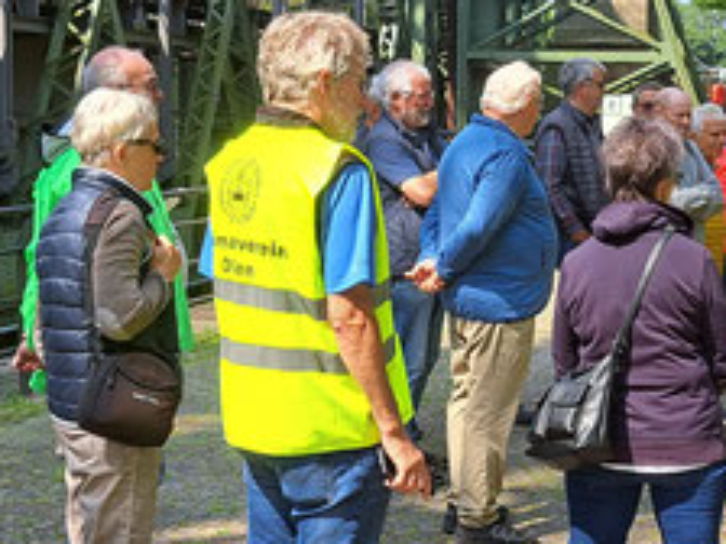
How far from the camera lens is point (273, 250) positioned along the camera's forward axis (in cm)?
351

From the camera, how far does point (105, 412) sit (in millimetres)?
3828

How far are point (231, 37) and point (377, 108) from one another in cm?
1022

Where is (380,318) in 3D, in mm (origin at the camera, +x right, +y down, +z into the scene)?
(46, 106, 3486)

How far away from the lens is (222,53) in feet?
55.2

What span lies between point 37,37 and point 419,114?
9.60 m

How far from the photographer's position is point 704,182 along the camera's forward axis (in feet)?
23.0

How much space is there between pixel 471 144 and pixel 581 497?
6.04 ft

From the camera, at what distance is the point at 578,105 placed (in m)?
6.66

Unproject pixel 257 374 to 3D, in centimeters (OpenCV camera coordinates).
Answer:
(-23, 23, 354)

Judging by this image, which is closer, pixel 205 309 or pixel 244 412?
pixel 244 412

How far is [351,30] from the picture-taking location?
3.57 m

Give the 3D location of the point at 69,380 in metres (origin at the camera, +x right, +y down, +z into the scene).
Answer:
(-0.71, 0.26, 3.90)

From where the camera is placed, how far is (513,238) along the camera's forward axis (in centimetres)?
555

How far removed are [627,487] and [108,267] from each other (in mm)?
1394

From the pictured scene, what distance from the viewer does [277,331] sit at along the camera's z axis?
3526mm

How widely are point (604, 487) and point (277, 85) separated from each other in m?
1.31

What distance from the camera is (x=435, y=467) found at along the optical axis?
277 inches

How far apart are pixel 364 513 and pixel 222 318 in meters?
0.57

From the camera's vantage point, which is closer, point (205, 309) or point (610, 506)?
point (610, 506)
